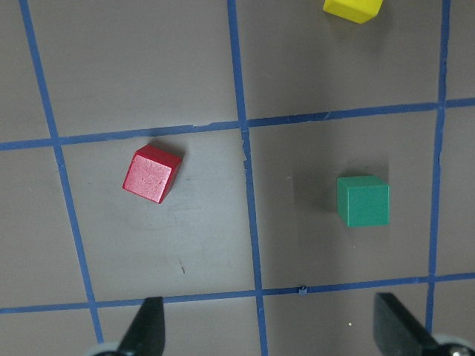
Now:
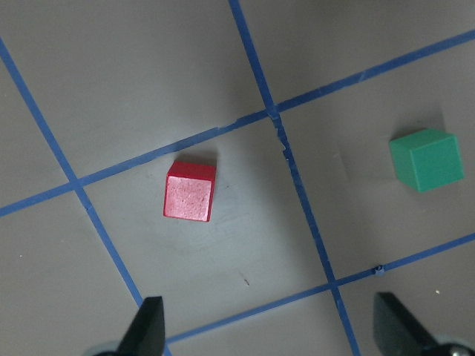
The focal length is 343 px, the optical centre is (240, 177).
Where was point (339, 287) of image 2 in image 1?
[264, 296]
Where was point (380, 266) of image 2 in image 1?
[304, 287]
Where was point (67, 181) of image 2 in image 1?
[48, 136]
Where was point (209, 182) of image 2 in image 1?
[170, 169]
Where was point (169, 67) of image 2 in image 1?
[164, 63]
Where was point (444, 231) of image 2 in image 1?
[368, 270]
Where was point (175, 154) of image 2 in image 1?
[149, 138]
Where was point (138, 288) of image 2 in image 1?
[84, 250]
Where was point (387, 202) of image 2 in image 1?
[323, 230]
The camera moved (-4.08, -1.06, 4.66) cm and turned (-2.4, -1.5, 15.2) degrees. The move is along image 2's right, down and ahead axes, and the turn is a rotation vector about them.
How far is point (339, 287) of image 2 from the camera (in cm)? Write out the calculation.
Same point in image 1: (264, 296)
Lens distortion: small
Without the rotation = (264, 296) rotated by (2.4, 1.5, -15.2) degrees = (301, 269)
Disparity in x = 301 - 339 = -38 px
Pixels from centre = 301 - 240 = 61 px
Depth = (focal length * move right - pixels from centre * move ahead) / disparity = (343 * (-4.08) - 61 * 4.66) / (-38) = (-1399.44 - 284.26) / (-38) = -1683.7 / (-38) = 44.3 cm
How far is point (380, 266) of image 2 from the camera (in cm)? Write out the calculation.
Same point in image 1: (304, 287)
Lens distortion: small
Without the rotation = (304, 287) rotated by (2.4, 1.5, -15.2) degrees = (337, 251)
Disparity in x = 337 - 380 = -43 px
Pixels from centre = 337 - 240 = 97 px
Depth = (focal length * move right - pixels from centre * move ahead) / disparity = (343 * (-4.08) - 97 * 4.66) / (-43) = (-1399.44 - 452.02) / (-43) = -1851.46 / (-43) = 43.1 cm
